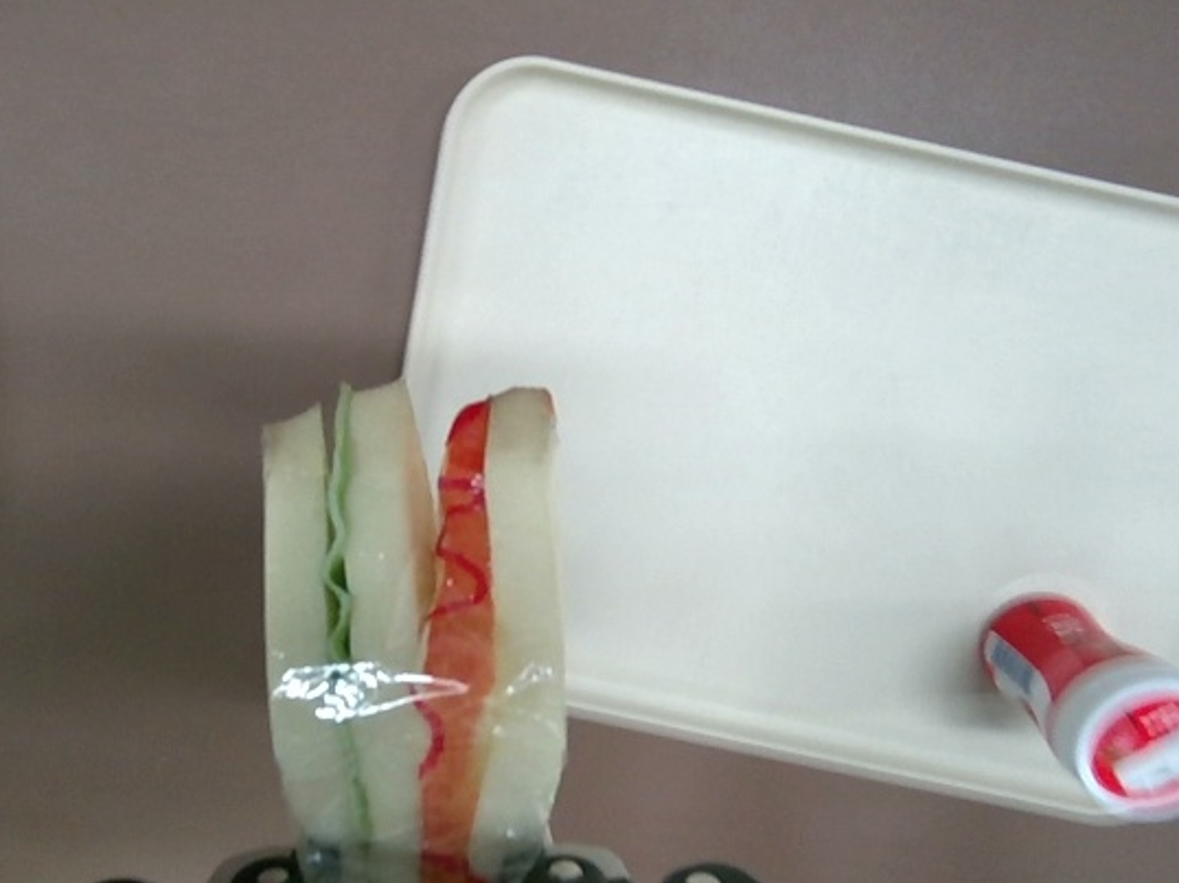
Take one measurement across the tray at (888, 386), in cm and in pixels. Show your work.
Real size ~ 27.3 cm
Edge pixels: (764, 754), (893, 139)
Apparent size = sqrt((893 - 764)**2 + (754 - 139)**2) = 628 px
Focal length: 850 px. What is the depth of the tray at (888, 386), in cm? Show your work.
Distance from the camera = focal length * real size / apparent size = 850 * 27.3 / 628 = 37.0 cm
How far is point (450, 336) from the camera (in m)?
0.35
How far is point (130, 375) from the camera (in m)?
0.37
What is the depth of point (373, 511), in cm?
15.9
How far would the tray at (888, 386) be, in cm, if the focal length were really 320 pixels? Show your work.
Distance from the camera = focal length * real size / apparent size = 320 * 27.3 / 628 = 13.9 cm
